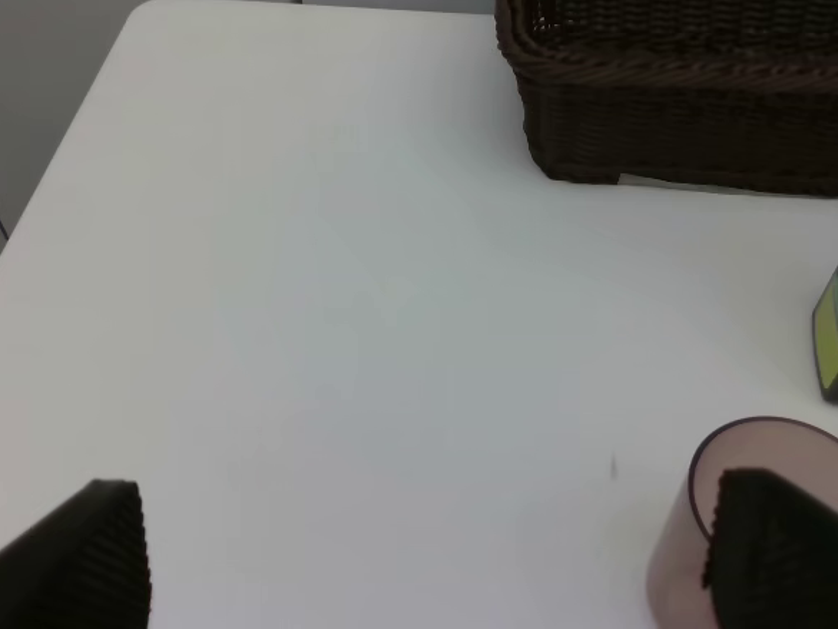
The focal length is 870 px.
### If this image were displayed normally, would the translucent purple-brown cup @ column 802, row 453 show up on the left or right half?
Right.

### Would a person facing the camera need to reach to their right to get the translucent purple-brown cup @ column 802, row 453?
No.

